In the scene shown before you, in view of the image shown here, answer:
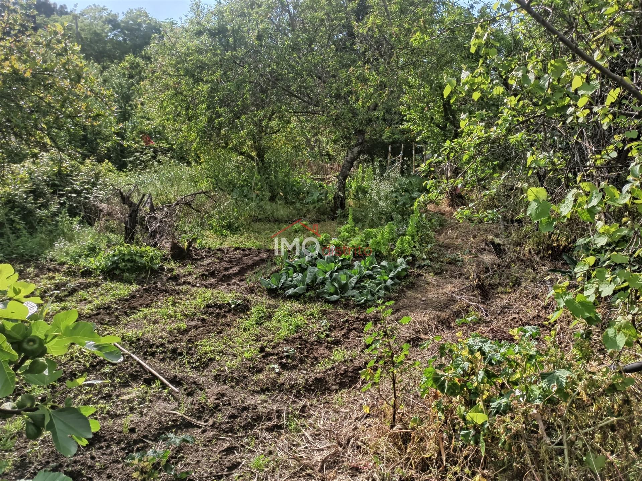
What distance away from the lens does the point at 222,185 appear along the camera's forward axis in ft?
25.5

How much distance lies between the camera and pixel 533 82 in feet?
4.57

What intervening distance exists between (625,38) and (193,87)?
6602 mm

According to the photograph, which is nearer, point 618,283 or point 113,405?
point 618,283

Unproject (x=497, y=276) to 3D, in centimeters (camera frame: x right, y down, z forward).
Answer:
(210, 42, 427)

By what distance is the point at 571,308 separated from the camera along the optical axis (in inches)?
51.4

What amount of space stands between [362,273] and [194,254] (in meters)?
2.61

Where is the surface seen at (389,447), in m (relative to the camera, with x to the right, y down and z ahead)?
(0.39, 1.18, 2.04)

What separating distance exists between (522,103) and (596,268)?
1.28 metres

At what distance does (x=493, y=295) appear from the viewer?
4000mm

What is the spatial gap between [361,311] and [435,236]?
2425mm

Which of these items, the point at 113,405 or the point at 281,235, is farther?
the point at 281,235

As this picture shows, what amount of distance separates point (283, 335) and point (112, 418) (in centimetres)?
150

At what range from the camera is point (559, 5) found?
89.9 inches

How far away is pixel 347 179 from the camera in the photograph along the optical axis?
8477 millimetres

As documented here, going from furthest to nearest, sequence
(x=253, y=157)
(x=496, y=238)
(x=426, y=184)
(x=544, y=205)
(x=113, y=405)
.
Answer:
1. (x=253, y=157)
2. (x=496, y=238)
3. (x=426, y=184)
4. (x=113, y=405)
5. (x=544, y=205)

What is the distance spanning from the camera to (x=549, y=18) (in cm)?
194

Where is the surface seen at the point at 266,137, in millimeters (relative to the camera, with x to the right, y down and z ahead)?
(-1184, -2248, 7816)

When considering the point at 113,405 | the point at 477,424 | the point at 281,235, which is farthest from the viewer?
the point at 281,235

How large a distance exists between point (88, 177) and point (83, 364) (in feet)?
17.2

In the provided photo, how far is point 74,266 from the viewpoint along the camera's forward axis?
15.8 feet

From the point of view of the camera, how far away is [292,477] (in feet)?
6.68

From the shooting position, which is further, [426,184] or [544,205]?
[426,184]
